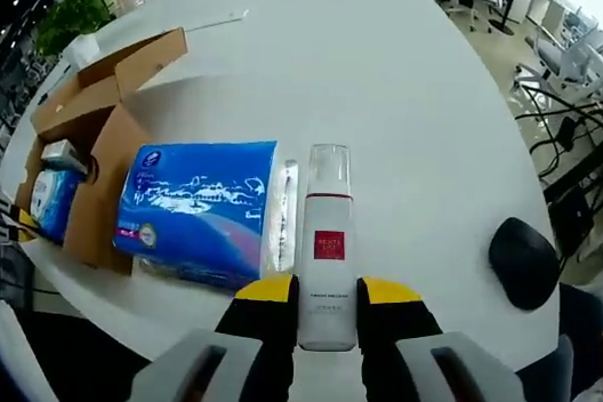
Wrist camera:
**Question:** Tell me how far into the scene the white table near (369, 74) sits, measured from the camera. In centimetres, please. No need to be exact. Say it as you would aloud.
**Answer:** twenty-nine centimetres

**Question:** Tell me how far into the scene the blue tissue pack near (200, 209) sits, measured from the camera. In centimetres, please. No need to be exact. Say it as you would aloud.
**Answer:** fourteen centimetres

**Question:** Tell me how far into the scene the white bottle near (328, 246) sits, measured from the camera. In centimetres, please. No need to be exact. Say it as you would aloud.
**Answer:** eleven centimetres

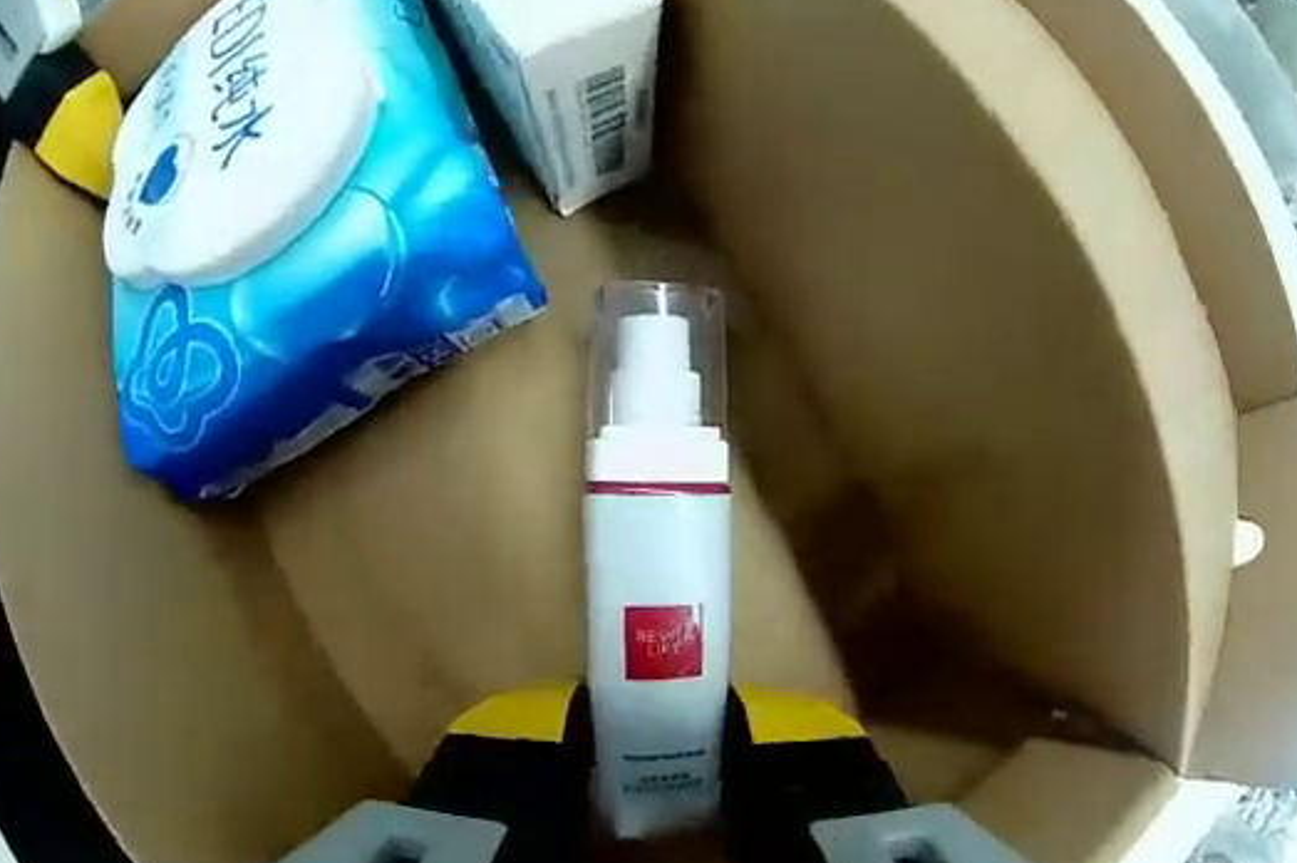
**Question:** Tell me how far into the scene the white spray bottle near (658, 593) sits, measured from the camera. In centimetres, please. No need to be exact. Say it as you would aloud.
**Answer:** ten centimetres

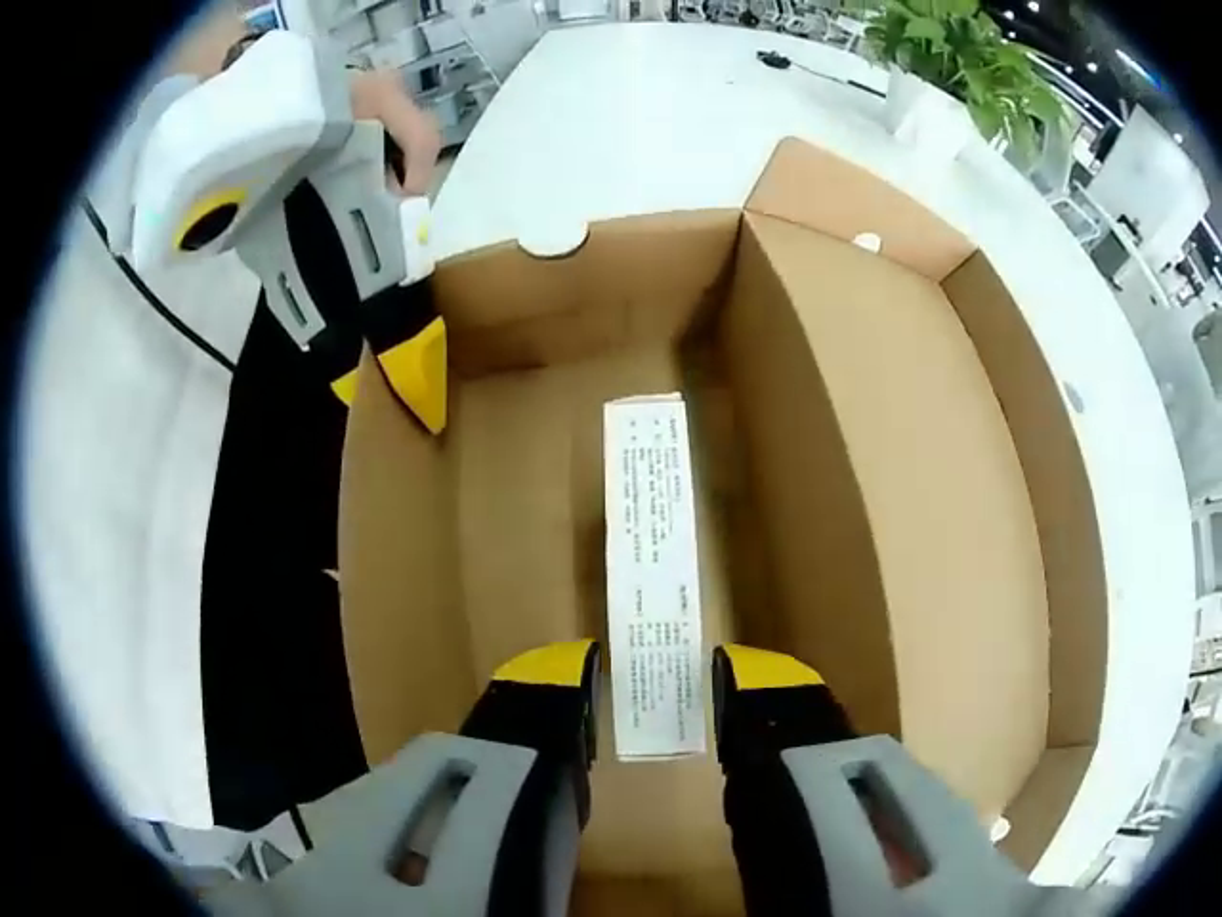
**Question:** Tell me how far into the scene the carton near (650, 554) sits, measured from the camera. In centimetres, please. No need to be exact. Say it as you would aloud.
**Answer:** twelve centimetres

